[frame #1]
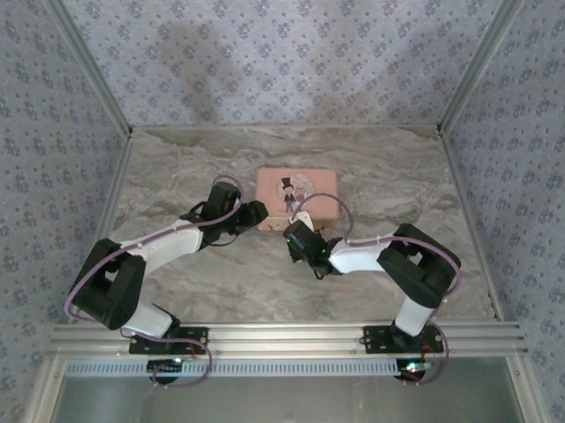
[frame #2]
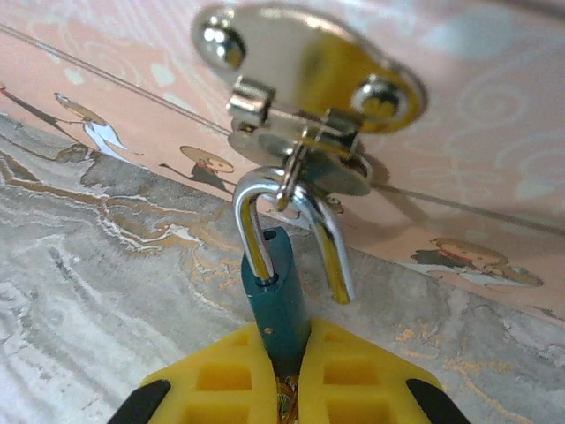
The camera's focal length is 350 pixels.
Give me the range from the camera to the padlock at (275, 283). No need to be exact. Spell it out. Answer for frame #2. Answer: Seven centimetres
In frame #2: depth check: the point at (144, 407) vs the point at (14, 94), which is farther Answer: The point at (14, 94)
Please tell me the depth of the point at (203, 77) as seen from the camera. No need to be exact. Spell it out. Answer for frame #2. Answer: Six centimetres
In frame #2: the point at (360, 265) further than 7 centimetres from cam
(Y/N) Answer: Y
